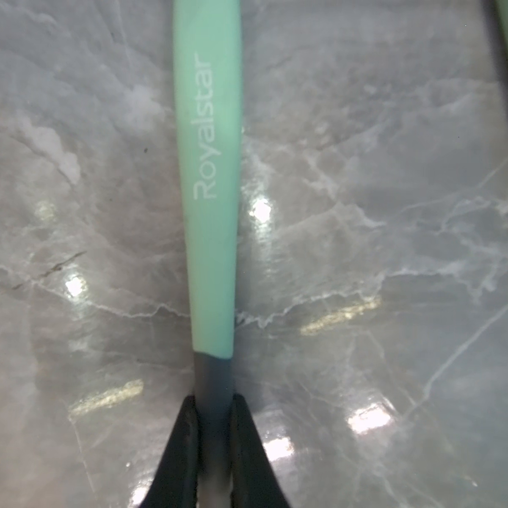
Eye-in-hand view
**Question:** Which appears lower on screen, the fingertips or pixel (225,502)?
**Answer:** pixel (225,502)

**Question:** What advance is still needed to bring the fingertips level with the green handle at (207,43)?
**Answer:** ~19 mm

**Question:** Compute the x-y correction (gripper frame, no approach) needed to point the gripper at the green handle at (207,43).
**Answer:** left by 2 mm; up by 98 mm

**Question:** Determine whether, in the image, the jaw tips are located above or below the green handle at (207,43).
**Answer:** below

